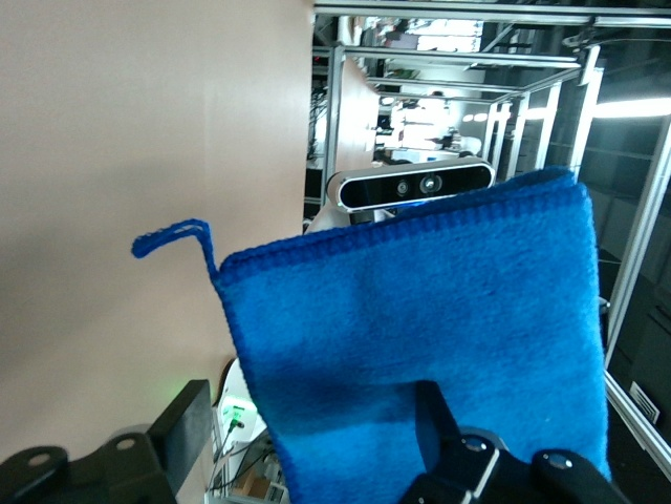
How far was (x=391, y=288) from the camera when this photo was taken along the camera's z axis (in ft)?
0.48

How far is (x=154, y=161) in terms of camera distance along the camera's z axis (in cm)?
59.4

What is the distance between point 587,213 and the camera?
0.476 ft

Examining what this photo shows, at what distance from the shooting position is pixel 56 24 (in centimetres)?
40.7

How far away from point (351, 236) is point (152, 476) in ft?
0.30

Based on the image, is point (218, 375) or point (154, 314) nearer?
point (154, 314)

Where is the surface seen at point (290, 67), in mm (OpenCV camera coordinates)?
(-143, -563, 1207)

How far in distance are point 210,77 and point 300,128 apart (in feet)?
2.23

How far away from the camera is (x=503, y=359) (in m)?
0.15

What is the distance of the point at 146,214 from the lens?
0.59 meters

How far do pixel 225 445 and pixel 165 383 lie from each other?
302mm

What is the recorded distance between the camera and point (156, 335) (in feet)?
2.12

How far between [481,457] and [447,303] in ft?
0.18

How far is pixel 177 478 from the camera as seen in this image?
0.12 metres

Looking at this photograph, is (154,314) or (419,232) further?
(154,314)

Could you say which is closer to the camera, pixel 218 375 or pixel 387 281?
pixel 387 281

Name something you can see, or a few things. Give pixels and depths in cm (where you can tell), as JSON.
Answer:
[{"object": "loose thread", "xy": [169, 239]}, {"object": "towel", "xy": [419, 305], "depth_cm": 14.8}]

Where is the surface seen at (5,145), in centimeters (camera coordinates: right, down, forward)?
(-30.4, -10.1, 36.8)
